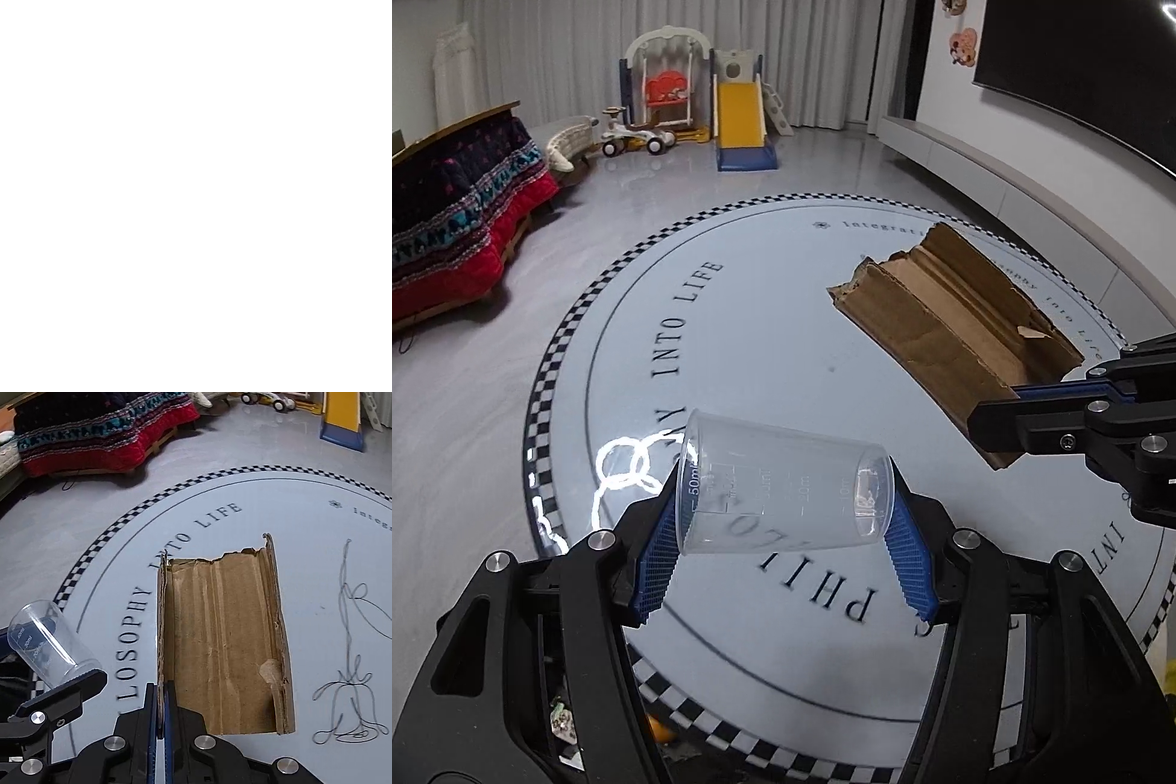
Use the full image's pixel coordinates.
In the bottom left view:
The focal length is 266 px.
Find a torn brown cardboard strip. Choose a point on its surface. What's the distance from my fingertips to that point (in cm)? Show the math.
Where the fingertips would meet: at (162, 698), depth ~ 12.9 cm
Torn brown cardboard strip: at (226, 645), depth ~ 11.8 cm
Forward = object depth - fingertip depth = 11.8 - 12.9 = -1.1 cm
Right of the fingertips ~ 2.9 cm
Down from the fingertips ~ -2.7 cm
Distance = sqrt(forward**2 + right**2 + down**2) = sqrt((-1.1)**2 + 2.9**2 + (-2.7)**2) = 4.1 cm
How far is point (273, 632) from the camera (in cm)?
11.8
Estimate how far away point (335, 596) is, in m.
0.277
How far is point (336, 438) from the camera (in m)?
1.272
